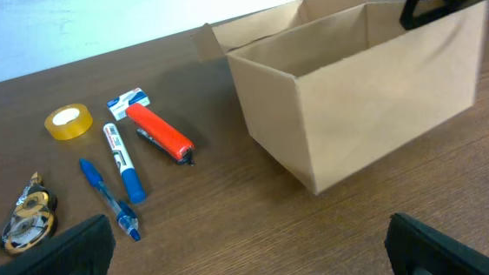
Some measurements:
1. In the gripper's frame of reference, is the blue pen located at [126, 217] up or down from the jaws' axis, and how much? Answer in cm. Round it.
Move the gripper 12 centimetres down.
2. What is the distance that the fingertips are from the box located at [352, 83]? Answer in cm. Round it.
About 15 centimetres straight-line.
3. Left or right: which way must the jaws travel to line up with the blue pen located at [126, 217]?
I'm going with left.
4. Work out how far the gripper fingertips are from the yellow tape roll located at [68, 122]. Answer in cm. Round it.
I estimate 37 centimetres.
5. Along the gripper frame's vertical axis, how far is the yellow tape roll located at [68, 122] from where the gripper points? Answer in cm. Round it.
Go 8 centimetres down.
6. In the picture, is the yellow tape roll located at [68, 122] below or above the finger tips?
The yellow tape roll located at [68, 122] appears above the finger tips in the picture.
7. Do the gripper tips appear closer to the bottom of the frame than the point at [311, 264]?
No.
